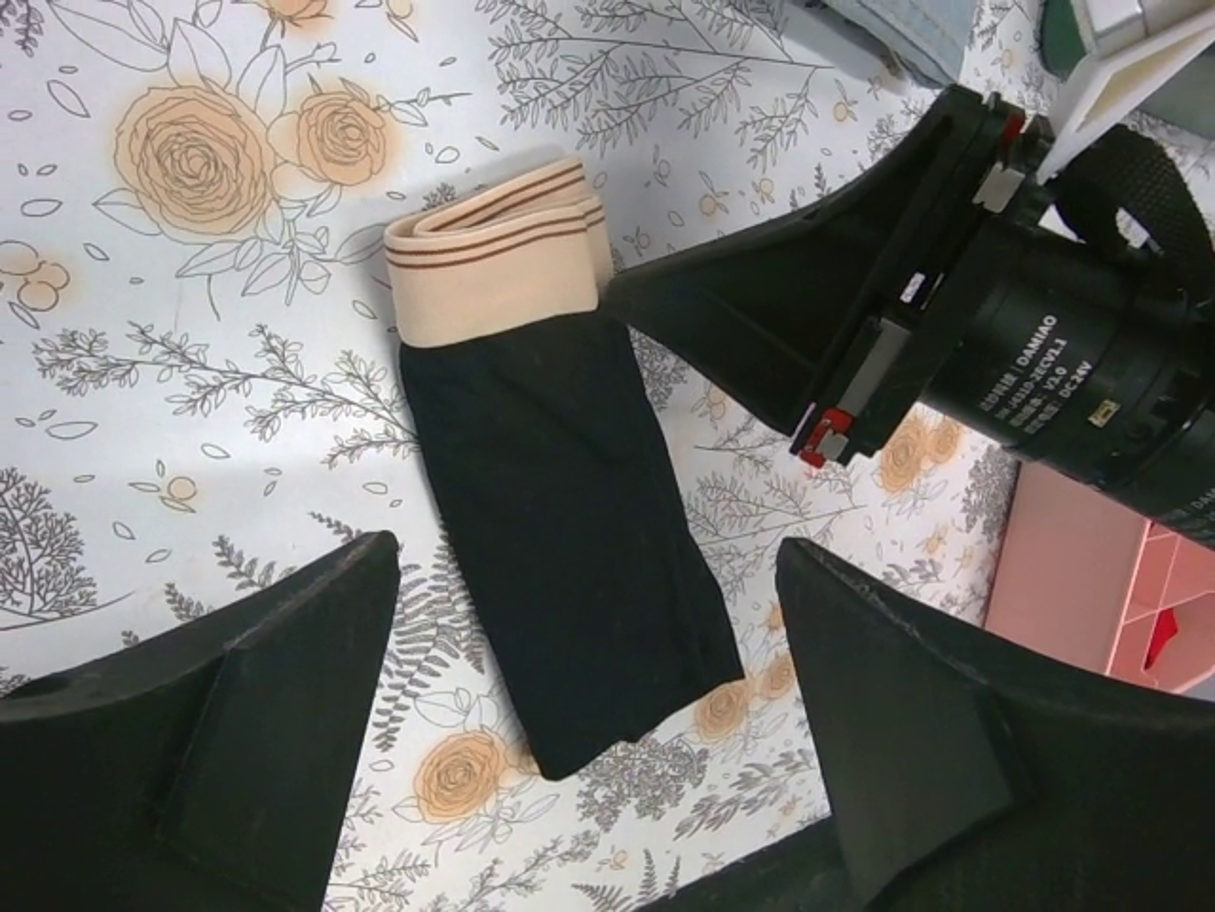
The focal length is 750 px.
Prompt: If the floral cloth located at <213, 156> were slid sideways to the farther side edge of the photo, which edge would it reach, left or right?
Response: right

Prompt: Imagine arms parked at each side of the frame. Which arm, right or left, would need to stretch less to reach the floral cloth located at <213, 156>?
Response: left

